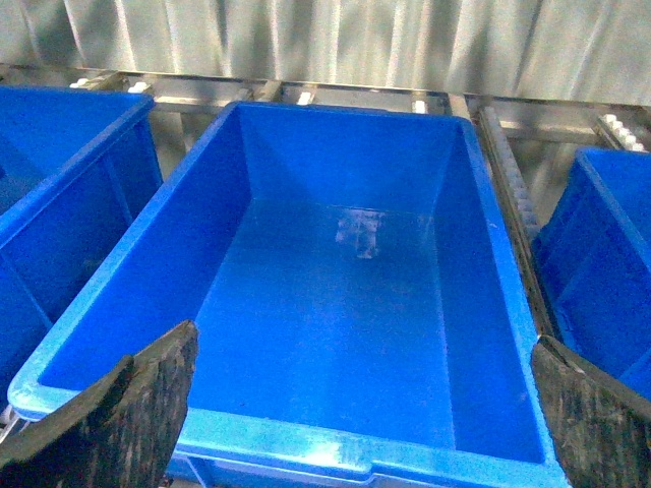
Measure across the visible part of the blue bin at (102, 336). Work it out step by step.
Actual span ≈ 35.2 cm
Edges: (77, 295), (524, 295)
Span in the image = 524 - 77 = 447 px
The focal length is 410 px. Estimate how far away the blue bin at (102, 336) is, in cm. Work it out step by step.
Depth = focal length · actual span / span in the image = 410 · 35.2 / 447 = 32.3 cm
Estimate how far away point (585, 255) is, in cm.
45.8
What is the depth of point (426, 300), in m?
0.541
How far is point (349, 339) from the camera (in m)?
0.490
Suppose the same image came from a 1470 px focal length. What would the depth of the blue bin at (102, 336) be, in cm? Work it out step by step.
Depth = focal length · actual span / span in the image = 1470 · 35.2 / 447 = 115.8 cm
